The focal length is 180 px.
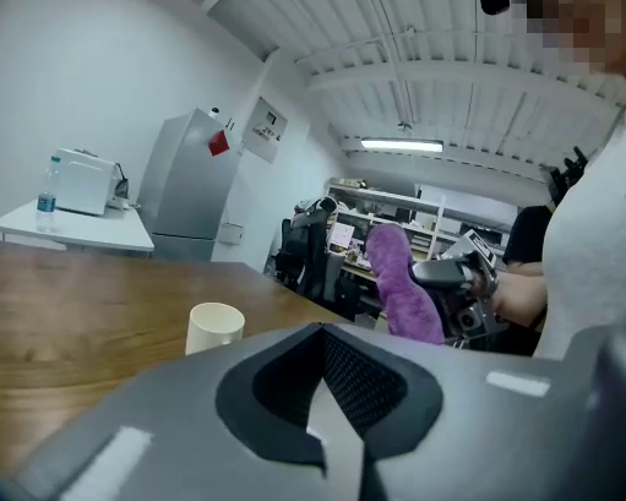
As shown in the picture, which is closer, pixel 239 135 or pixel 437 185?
pixel 239 135

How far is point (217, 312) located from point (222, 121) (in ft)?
6.78

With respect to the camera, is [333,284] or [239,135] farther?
[239,135]

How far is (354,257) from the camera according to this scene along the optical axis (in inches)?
89.88

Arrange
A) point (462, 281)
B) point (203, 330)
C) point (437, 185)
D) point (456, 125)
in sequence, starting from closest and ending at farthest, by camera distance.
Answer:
point (462, 281) → point (203, 330) → point (456, 125) → point (437, 185)

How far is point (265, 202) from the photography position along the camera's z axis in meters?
2.25

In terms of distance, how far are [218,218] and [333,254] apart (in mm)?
995

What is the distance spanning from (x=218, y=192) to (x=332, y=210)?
0.93 meters

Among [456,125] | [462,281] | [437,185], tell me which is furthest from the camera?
[437,185]

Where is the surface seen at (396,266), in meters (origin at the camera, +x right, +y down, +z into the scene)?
(0.091, 0.018, 0.190)

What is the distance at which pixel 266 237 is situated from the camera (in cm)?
247.0

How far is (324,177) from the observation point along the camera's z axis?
3273 mm

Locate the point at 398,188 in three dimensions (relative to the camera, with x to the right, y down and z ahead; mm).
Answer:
(1904, -1368, 3685)

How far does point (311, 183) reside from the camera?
3.02m

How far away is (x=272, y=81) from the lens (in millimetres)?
1616

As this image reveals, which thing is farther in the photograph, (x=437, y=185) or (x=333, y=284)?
(x=437, y=185)

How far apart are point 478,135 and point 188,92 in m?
3.71

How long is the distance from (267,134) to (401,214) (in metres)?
2.72

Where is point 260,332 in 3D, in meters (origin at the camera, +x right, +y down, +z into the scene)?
(-0.127, 0.200, 0.424)

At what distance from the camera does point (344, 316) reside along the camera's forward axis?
1354 mm

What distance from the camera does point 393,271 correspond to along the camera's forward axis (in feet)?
0.62

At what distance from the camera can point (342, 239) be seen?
9.709 ft

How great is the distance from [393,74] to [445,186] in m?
2.58
